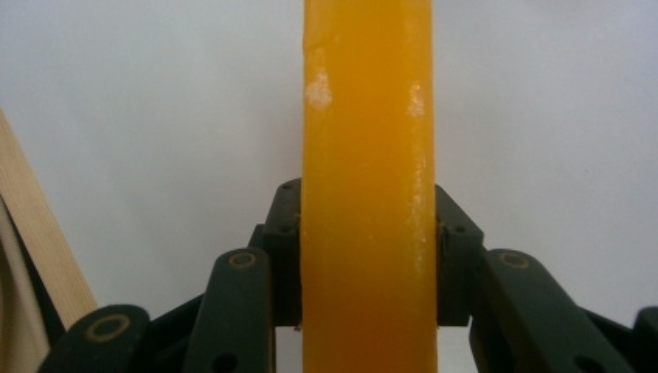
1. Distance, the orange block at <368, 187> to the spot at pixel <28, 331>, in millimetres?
~188 mm
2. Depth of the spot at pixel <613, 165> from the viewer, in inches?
~6 in
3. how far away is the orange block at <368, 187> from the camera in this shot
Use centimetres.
~6 cm
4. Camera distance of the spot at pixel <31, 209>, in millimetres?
~159 mm
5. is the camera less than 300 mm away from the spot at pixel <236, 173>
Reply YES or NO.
YES
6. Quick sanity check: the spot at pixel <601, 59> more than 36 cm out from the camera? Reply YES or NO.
NO
